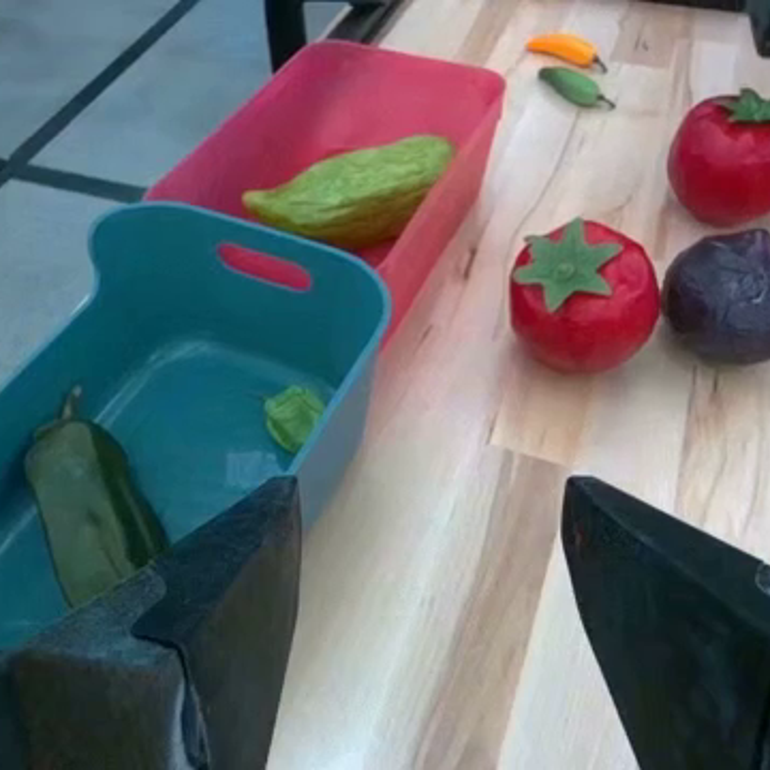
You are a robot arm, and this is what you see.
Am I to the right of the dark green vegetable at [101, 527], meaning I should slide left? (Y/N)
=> Y
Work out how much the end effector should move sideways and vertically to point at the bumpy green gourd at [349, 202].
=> 2.1 centimetres left and 2.5 centimetres up
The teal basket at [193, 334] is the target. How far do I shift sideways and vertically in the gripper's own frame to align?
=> 9.8 centimetres left and 3.5 centimetres down
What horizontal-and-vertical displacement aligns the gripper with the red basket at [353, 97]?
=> 2.1 centimetres left and 8.1 centimetres up
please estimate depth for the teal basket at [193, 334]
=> 34.4 centimetres
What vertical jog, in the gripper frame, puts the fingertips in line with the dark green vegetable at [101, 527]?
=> 8.0 centimetres down
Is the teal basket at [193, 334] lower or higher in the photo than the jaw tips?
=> higher
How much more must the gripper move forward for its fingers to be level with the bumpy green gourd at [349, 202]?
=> 27.9 centimetres
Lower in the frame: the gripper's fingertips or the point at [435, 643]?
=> the point at [435, 643]
